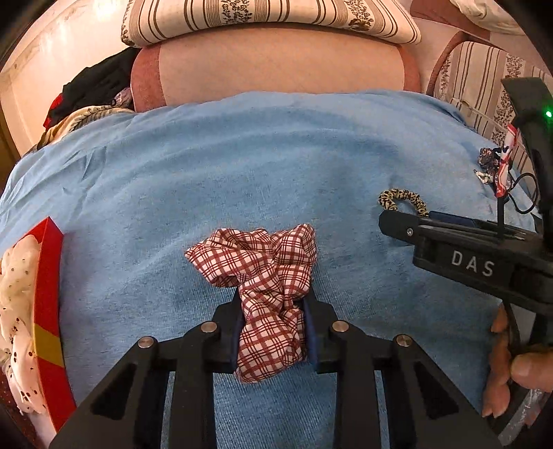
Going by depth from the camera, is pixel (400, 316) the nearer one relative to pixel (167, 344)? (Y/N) N.
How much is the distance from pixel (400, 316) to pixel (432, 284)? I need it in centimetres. 4.1 cm.
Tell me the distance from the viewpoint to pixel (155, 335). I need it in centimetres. 10.3 cm.
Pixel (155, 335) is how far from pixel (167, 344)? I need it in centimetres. 5.0 cm.
